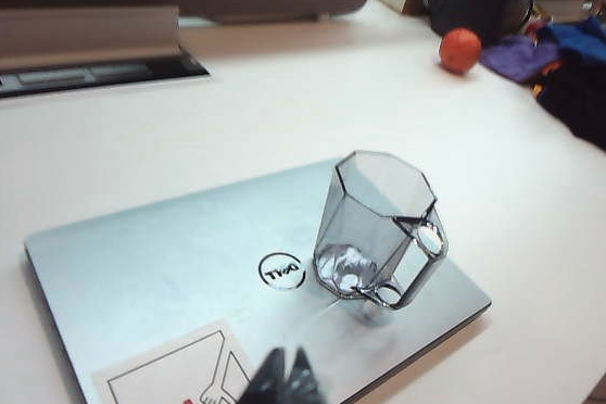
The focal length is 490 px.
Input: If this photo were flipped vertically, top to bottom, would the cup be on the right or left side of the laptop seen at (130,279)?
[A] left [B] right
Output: B
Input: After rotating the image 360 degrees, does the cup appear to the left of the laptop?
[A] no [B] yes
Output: A
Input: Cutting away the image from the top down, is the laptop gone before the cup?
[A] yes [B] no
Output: B
